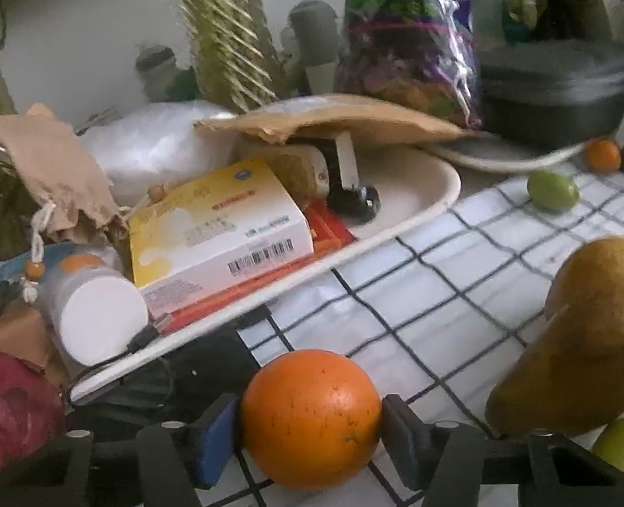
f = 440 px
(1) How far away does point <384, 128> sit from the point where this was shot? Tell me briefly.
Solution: Around 0.281 metres.
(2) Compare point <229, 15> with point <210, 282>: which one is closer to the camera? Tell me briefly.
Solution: Should be point <210, 282>.
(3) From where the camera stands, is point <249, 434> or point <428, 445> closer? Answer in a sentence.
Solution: Point <428, 445> is nearer the lens.
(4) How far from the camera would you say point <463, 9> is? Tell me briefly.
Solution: Maybe 0.316 metres.
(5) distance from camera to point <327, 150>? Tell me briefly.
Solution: About 0.307 metres from the camera.
